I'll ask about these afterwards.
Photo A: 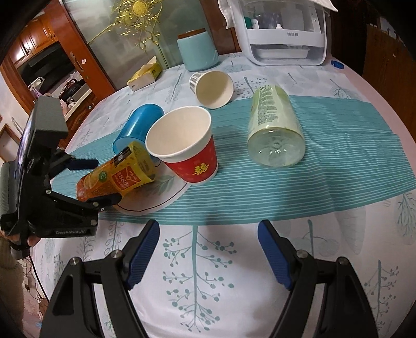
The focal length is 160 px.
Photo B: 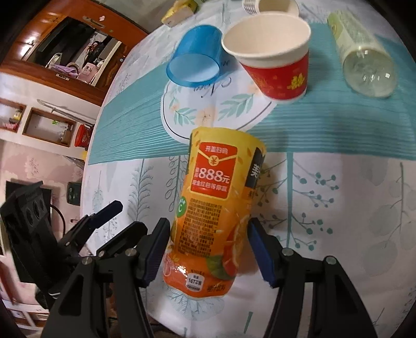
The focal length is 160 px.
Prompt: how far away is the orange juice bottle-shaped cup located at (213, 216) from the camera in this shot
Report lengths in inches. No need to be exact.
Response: ~4in

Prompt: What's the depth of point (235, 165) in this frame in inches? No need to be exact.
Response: ~4in

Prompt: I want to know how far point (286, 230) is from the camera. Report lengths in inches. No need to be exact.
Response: ~5in

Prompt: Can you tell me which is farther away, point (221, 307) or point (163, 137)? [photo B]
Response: point (163, 137)

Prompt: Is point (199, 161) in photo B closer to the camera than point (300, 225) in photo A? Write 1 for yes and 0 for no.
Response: 1

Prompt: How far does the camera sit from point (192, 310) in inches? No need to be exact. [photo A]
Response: ~5in

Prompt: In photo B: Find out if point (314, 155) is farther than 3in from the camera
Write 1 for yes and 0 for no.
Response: 1

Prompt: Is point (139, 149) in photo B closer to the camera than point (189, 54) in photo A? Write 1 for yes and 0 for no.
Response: 1

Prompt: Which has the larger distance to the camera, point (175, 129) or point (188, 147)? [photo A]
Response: point (175, 129)

